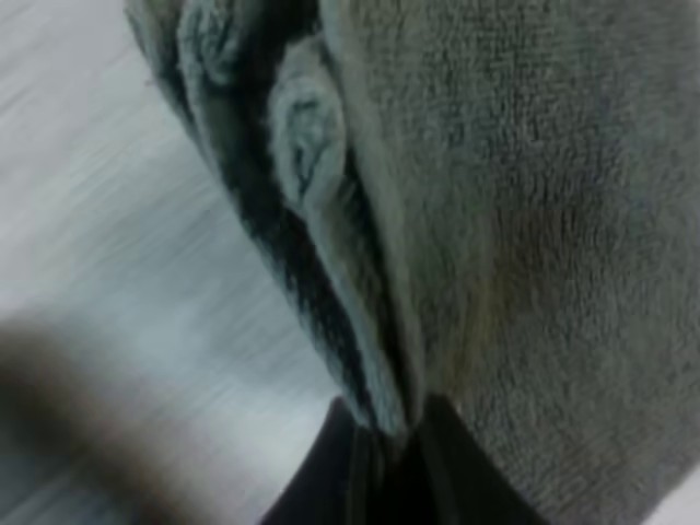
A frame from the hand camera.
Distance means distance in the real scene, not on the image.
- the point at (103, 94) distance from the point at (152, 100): 0.5 inches
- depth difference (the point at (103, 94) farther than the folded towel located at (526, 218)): 1.2 inches
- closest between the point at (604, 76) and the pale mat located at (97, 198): The point at (604, 76)
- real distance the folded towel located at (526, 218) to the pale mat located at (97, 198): 4.4 inches
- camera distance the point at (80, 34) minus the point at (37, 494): -1.3 inches
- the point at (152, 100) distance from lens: 6.7 inches
